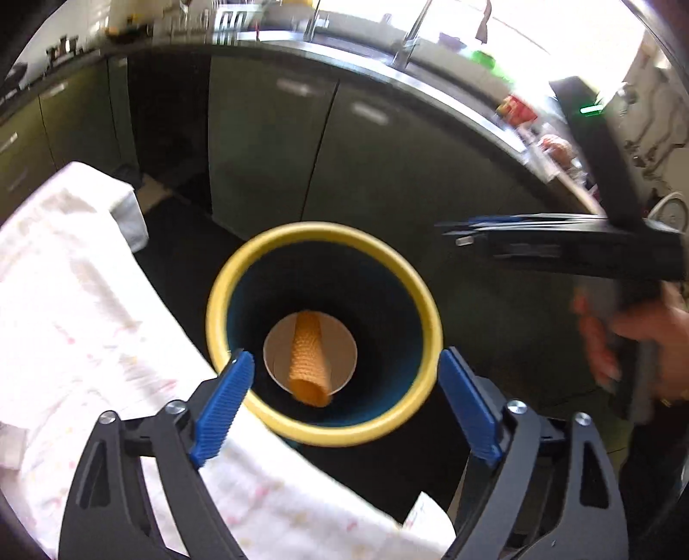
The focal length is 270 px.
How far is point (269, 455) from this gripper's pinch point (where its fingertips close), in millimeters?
83

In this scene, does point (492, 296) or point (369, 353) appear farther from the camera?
point (492, 296)

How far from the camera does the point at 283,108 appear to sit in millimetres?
507

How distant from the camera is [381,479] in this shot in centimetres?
67.3

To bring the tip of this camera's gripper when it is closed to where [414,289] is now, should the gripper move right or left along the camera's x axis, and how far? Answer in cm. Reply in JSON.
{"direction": "right", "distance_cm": 8.6}

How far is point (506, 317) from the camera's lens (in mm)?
655

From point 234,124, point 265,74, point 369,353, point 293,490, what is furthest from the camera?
point 234,124

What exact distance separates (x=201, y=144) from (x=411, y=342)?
2.815ft

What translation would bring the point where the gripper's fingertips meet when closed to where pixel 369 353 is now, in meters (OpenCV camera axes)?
(0.041, 0.069, 0.254)

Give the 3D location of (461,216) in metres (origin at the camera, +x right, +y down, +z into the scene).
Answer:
(0.261, -0.147, 0.521)

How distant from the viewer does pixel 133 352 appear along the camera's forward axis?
13.6 centimetres

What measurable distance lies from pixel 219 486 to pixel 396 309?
0.918 feet

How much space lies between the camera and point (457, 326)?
0.782 m

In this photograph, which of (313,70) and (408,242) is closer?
(313,70)

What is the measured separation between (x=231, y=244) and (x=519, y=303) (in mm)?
1019

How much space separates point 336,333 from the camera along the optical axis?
0.396 meters

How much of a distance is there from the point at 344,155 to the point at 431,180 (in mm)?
200

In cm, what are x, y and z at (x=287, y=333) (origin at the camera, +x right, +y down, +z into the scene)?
(-7.6, 7.0, 36.6)

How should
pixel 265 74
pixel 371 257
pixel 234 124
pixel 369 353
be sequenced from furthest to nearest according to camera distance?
pixel 234 124 → pixel 265 74 → pixel 369 353 → pixel 371 257

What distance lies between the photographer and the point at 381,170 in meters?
0.532

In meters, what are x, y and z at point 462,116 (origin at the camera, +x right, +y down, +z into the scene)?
(0.225, -0.310, 0.383)

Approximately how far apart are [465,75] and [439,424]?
1.266m

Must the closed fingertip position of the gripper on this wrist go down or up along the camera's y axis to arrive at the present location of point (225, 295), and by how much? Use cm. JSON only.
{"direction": "up", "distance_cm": 2.4}

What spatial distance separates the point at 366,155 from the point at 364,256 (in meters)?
0.318

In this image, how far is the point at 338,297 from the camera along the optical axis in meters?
0.368

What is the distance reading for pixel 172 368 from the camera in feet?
0.461

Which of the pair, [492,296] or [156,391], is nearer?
[156,391]
